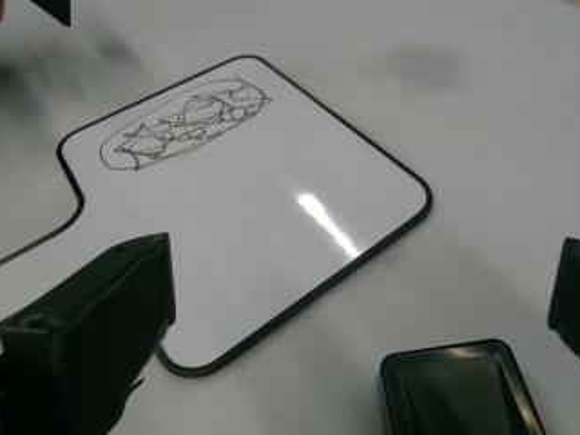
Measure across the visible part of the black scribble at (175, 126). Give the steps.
True size ≈ 11.4 cm
Endpoints: (103, 162), (254, 87)
Apparent size = sqrt((254 - 103)^2 + (162 - 87)^2) = 169 px
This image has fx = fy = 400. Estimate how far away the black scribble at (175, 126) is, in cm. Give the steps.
Distance from the camera = focal length * true size / apparent size = 400 * 11.4 / 169 = 27.0 cm
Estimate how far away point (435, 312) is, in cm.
18.0
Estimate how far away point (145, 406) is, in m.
0.164
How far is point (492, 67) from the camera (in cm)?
28.9
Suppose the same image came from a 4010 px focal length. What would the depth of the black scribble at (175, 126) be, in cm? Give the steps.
Distance from the camera = focal length * true size / apparent size = 4010 * 11.4 / 169 = 270.5 cm
